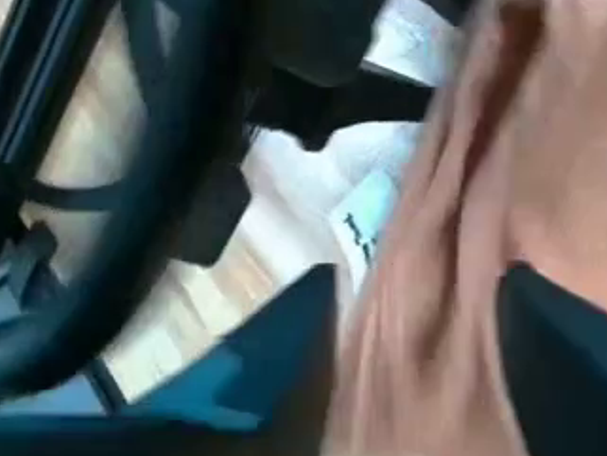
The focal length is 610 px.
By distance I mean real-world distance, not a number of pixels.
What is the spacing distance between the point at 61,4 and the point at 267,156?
0.643 ft

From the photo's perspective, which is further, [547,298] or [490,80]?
[490,80]

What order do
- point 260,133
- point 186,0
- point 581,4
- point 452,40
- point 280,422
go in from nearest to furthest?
1. point 280,422
2. point 186,0
3. point 581,4
4. point 452,40
5. point 260,133

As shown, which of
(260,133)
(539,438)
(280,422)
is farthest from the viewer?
(260,133)

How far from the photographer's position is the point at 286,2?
11.8cm

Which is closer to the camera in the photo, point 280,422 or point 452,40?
point 280,422

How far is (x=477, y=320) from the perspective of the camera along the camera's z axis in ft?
0.721

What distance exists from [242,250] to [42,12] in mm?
228

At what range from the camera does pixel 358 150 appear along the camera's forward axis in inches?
10.17

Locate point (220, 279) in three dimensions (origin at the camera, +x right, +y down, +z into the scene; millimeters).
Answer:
(-40, 25, 313)

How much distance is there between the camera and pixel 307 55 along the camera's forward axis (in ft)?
0.418

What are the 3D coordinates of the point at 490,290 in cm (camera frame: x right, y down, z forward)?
(6.8, 2.2, 21.6)

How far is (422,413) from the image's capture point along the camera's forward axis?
237mm

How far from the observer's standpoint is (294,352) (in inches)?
2.80

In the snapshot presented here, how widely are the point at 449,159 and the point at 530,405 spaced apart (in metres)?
0.148

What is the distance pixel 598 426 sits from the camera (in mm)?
67

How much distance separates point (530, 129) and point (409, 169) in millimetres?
54

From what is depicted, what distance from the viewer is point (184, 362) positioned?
1.083ft

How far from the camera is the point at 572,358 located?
72 mm

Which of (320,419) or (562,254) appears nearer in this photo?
(320,419)

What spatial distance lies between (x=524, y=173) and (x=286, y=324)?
151mm

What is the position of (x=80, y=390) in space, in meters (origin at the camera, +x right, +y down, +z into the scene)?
(-0.132, 0.097, 0.387)
